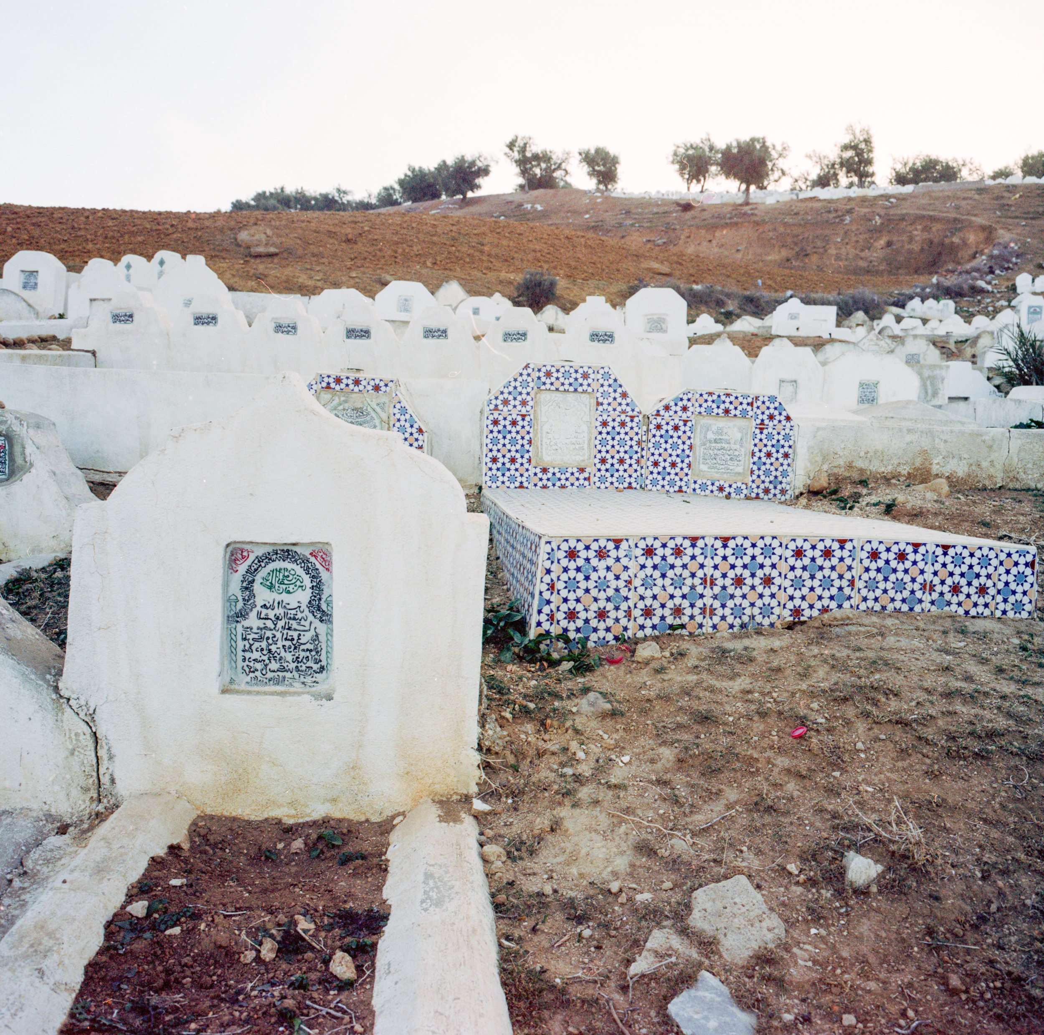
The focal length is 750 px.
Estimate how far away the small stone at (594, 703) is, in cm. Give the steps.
Edges: (576, 709), (612, 709)
Physical size ≈ 17.7 cm
Size in the image = 612 - 576 = 36 px
Depth = focal length × physical size / size in the image = 750 × 17.7 / 36 = 368.8 cm
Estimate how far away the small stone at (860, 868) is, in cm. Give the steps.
Edges: (844, 856), (881, 872)
Physical size ≈ 12.6 cm
Size in the image = √((881 - 844)² + (872 - 856)²) = 40 px
Depth = focal length × physical size / size in the image = 750 × 12.6 / 40 = 236.2 cm
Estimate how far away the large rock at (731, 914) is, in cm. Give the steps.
Edges: (701, 888), (753, 954)
Physical size ≈ 25.2 cm
Size in the image = √((753 - 701)² + (954 - 888)²) = 84 px
Depth = focal length × physical size / size in the image = 750 × 25.2 / 84 = 225.0 cm
